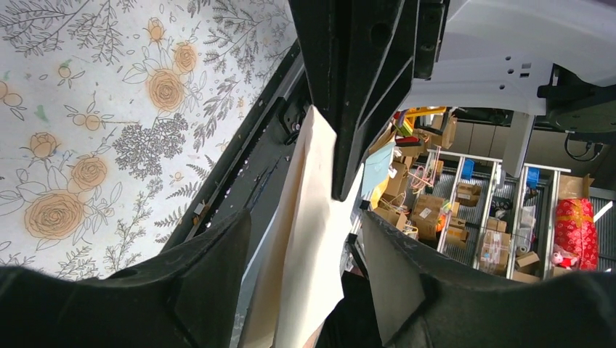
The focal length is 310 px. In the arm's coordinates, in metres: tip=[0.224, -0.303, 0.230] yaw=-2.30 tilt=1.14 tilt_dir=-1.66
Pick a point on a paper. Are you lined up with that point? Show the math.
Paper: pixel (298, 295)
Spot straight below the gripper: (304, 216)
Error right in the image ≈ -0.029 m
Error up in the image ≈ -0.020 m
Image right, in the arm's axes = (cos(yaw), sin(yaw)) = (cos(-2.30), sin(-2.30)) = (-0.666, -0.746)
Image up, in the arm's axes = (-sin(yaw), cos(yaw)) = (0.746, -0.666)
Move = error right × image right + error up × image up = -0.029 × (-0.666, -0.746) + (-0.020) × (0.746, -0.666) = (0.004, 0.035) m
New position = tip + move = (0.224, -0.303) + (0.004, 0.035) = (0.228, -0.268) m
Length of the move = √(0.004² + 0.035²) = 0.035 m
Lined up (within 0.02 m)? 0.035 ≥ 0.02, so no
